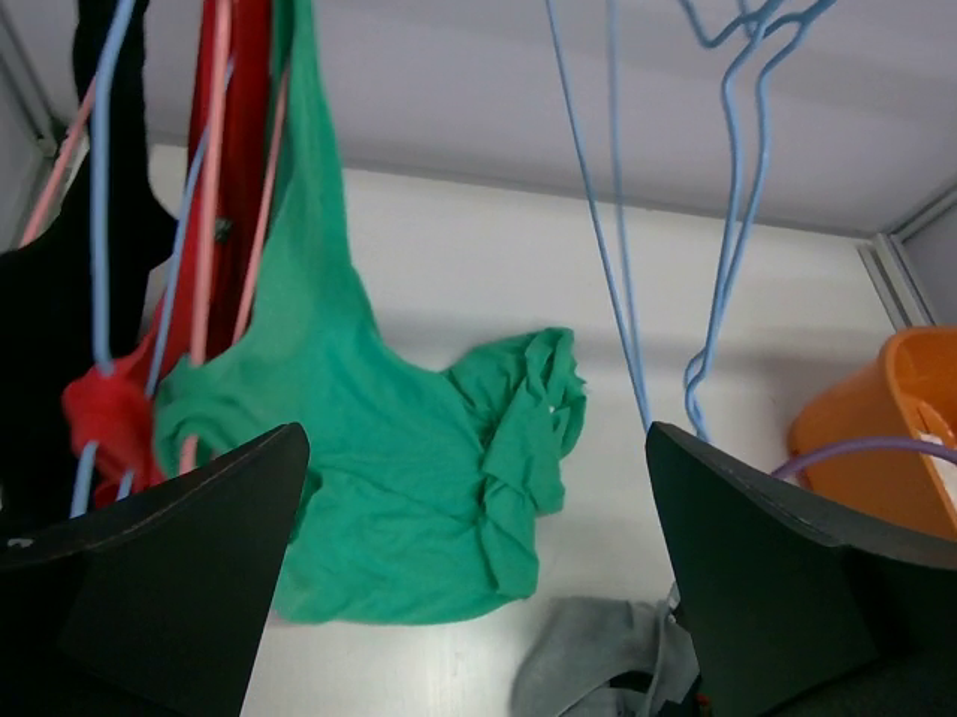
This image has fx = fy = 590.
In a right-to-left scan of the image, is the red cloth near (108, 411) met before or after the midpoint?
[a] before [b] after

[b]

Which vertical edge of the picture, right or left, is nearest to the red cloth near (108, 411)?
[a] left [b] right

[a]

